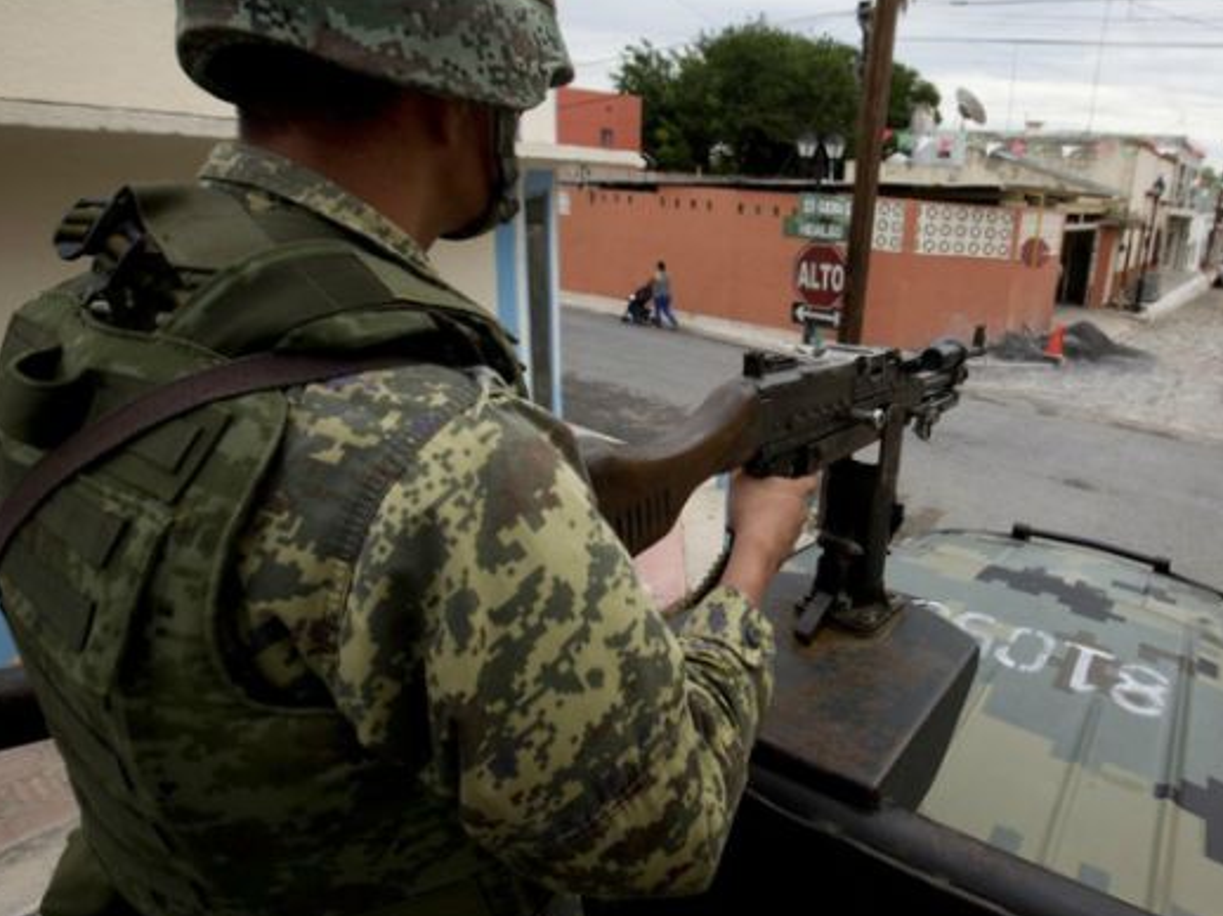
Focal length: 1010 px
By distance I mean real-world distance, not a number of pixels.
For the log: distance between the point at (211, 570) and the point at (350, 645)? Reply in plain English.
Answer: Straight-line distance, the point at (211, 570) to the point at (350, 645): 0.182 metres.
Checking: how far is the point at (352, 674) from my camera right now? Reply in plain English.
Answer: The point at (352, 674) lies at roughly 1.155 metres from the camera.
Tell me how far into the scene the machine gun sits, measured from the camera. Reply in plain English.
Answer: Along the camera's viewing axis, the machine gun is 1.715 metres out.
